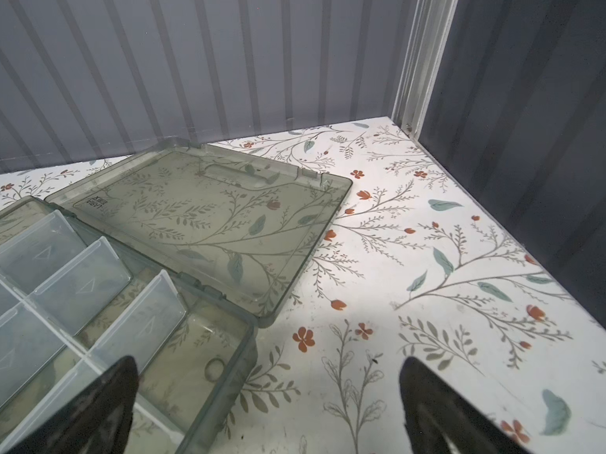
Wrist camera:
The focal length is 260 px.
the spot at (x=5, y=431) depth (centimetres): 15.6
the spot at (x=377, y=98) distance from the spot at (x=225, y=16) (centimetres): 26.7
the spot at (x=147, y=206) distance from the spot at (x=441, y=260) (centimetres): 32.7
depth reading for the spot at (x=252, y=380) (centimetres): 18.3
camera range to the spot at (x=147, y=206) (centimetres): 30.9
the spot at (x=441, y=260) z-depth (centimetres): 25.5
